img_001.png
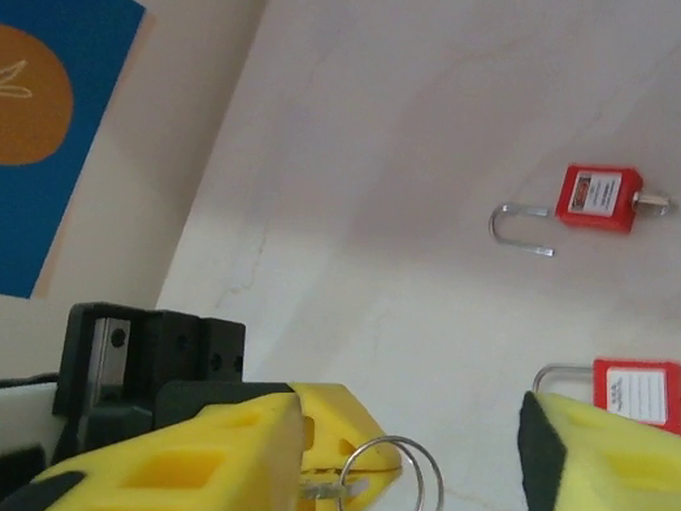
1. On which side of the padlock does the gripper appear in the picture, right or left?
left
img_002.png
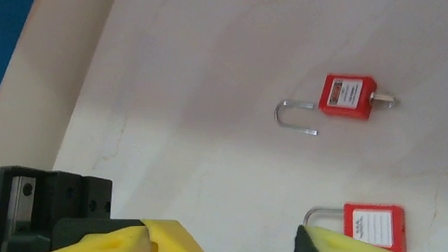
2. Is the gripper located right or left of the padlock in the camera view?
left
